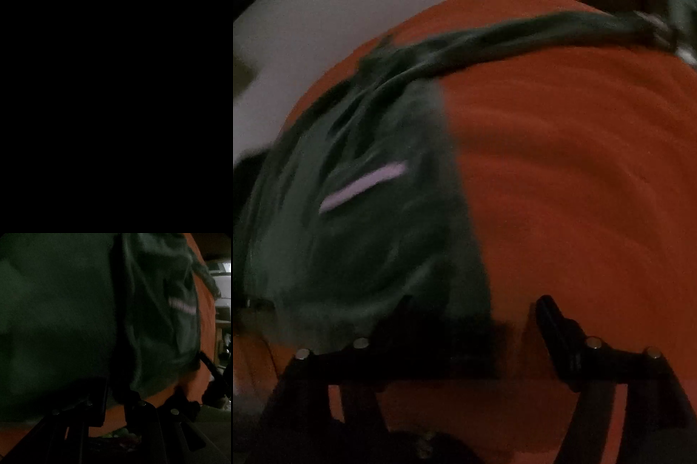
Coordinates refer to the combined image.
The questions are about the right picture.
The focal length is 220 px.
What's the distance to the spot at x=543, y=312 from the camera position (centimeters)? Estimated at 10 cm.
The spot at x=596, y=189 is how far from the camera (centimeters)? It's 12 cm away.
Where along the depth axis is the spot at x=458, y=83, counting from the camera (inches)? About 9 in.
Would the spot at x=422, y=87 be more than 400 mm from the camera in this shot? No.
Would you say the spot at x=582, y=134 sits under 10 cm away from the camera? No.
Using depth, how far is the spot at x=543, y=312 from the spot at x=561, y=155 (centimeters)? Close to 11 cm.
